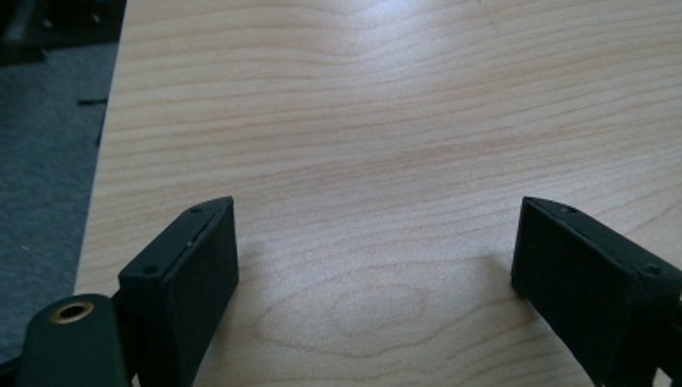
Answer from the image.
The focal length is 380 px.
How far back from the lens is the spot at [101, 220] in inches? Digits only.
4.5
Quick one: depth of the spot at [399, 229] in inches? Digits only.
4.4
hey which is further back, the spot at [87, 118] or the spot at [239, 131]
spot at [87, 118]
How much more remote from the camera is the spot at [2, 229] than the spot at [617, 345] in inches? Digits only.
32.2
Camera-to-spot at [13, 108] range in inches? Digits only.
41.7
